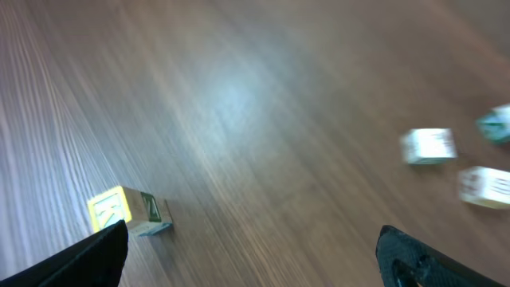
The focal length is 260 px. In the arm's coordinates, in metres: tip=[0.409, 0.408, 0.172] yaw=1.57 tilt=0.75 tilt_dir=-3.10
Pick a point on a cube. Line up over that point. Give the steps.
Cube: at (124, 203)
Where the gripper would land: (259, 231)
Error right in the image ≈ -0.102 m
Error up in the image ≈ 0.021 m
Image right, in the arm's axes = (cos(yaw), sin(yaw)) = (cos(1.57), sin(1.57)) = (0.001, 1.000)
Image up, in the arm's axes = (-sin(yaw), cos(yaw)) = (-1.000, 0.001)
Move = error right × image right + error up × image up = -0.102 × (0.001, 1.000) + 0.021 × (-1.000, 0.001) = (-0.021, -0.102) m
New position = tip + move = (0.409, 0.408) + (-0.021, -0.102) = (0.388, 0.306) m
Distance to move = √((-0.021)² + (-0.102)²) = 0.104 m
Lined up before moving (within 0.02 m)? 0.104 ≥ 0.02, so no
